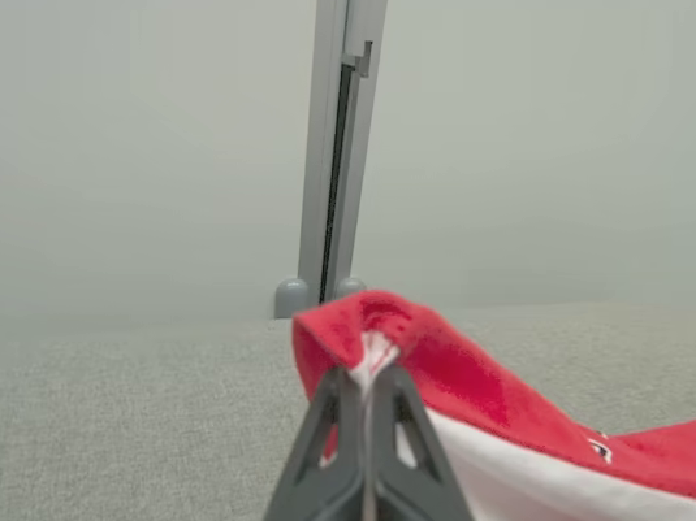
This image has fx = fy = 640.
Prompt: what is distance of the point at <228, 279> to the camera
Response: Around 74.7 cm

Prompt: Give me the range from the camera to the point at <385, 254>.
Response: Around 78.9 cm

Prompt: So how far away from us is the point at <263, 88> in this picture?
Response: Around 67.1 cm

